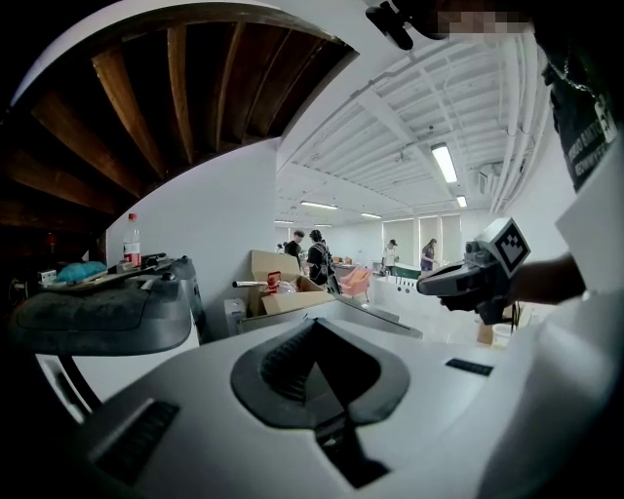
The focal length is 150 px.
In this picture, how far from the camera is the point at (196,230) in meters? Answer in JSON.
Answer: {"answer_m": 1.17}
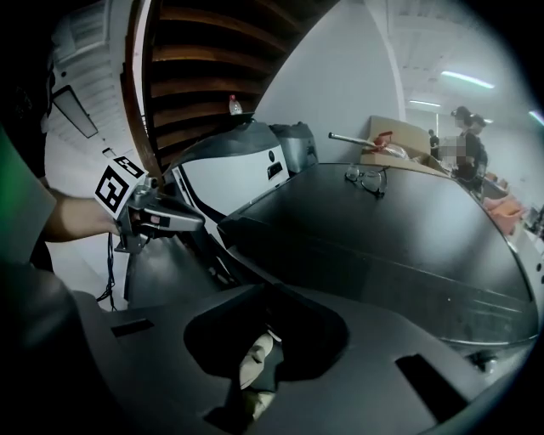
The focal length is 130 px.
In this picture, how far from the camera is the point at (347,111) in meters? Answer in JSON.
Answer: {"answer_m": 0.91}
